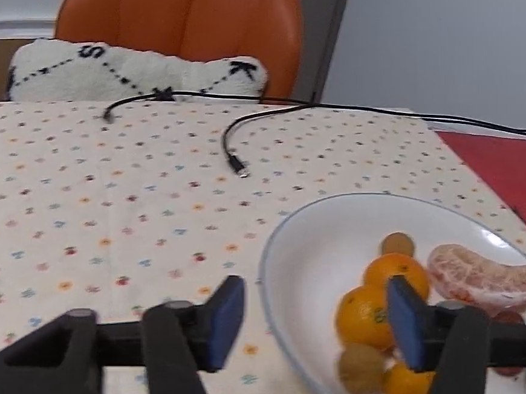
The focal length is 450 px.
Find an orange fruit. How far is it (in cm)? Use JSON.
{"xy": [398, 261], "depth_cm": 26.8}
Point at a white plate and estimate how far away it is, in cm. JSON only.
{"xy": [317, 256], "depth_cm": 28.7}
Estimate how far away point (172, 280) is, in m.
0.264
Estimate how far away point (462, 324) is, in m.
0.094
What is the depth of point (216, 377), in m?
0.214
